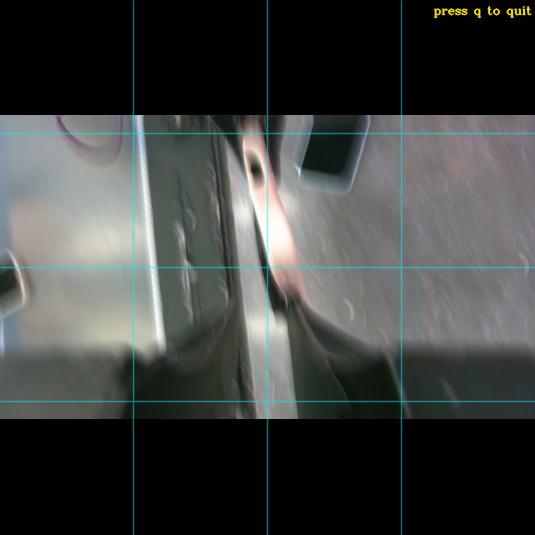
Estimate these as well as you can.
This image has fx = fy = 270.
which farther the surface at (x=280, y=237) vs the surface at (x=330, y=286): The surface at (x=330, y=286).
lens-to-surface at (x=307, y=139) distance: 0.368 metres.
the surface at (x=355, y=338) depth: 0.359 metres.
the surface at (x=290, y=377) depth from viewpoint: 0.381 metres.
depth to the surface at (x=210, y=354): 0.073 metres.
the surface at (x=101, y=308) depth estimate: 0.458 metres.
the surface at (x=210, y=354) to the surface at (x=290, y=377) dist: 0.338 metres.
